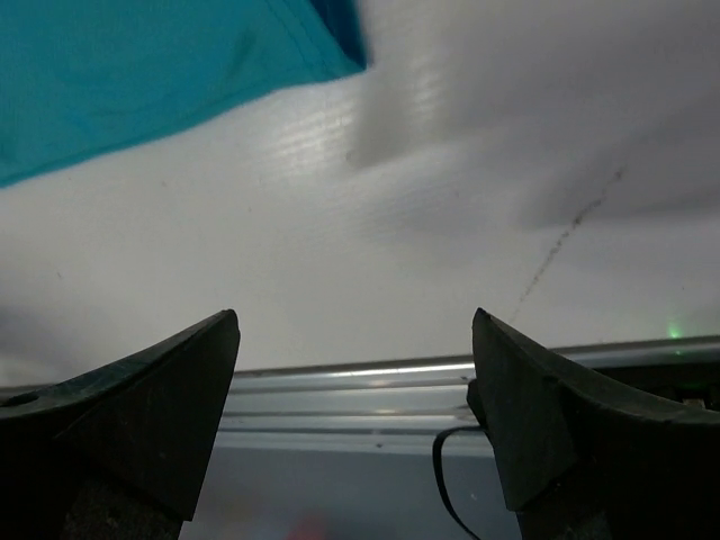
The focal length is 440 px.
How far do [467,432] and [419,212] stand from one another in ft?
0.517

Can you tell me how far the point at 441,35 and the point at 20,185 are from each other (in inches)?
9.50

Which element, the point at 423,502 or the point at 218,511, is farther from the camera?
the point at 218,511

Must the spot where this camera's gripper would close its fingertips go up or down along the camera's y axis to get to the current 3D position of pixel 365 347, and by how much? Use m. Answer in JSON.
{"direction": "down", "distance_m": 0.026}

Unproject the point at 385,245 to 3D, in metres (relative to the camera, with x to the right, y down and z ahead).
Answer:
(0.007, -0.010, 0.195)

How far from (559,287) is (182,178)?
17.3 centimetres

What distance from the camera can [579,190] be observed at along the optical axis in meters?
0.153

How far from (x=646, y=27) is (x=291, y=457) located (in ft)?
1.227

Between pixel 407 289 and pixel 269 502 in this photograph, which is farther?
pixel 269 502

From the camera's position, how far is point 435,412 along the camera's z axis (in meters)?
0.270

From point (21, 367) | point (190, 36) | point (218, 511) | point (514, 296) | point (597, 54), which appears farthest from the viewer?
point (218, 511)

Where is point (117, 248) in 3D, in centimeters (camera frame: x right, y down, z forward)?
(-14.6, -1.1, 25.4)

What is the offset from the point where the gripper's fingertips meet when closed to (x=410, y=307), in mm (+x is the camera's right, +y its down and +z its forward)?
(25, 1, 67)

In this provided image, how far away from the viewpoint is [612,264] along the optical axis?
16.9 centimetres

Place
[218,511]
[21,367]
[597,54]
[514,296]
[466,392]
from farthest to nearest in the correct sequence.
[218,511]
[21,367]
[466,392]
[514,296]
[597,54]

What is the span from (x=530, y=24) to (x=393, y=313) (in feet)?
0.457

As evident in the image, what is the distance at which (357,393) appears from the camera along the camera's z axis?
0.925 feet

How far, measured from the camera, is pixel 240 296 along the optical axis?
25.0 centimetres

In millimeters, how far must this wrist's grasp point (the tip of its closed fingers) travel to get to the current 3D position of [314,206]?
65

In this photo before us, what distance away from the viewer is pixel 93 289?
0.293 m

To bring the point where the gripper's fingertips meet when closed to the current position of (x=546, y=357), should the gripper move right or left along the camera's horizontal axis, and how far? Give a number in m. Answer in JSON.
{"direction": "right", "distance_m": 0.046}

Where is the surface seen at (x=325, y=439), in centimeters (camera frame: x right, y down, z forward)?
(-3.3, 13.1, 33.7)

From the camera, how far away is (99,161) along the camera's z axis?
21.1 centimetres

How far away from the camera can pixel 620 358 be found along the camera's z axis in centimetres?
19.7

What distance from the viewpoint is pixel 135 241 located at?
24.5 centimetres

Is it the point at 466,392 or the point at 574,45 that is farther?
the point at 466,392

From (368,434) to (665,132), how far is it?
10.05 inches
